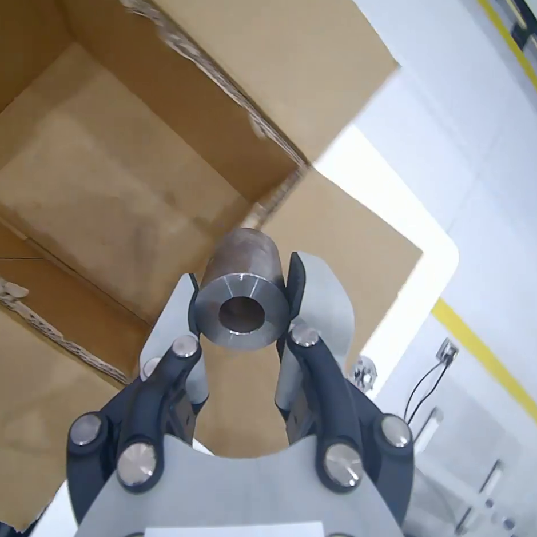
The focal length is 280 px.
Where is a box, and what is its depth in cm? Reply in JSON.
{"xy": [89, 122], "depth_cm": 32.3}
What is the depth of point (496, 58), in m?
1.47
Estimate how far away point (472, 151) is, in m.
1.40
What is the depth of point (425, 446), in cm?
129.3
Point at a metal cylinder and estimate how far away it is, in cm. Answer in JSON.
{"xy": [241, 306], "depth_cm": 11.3}
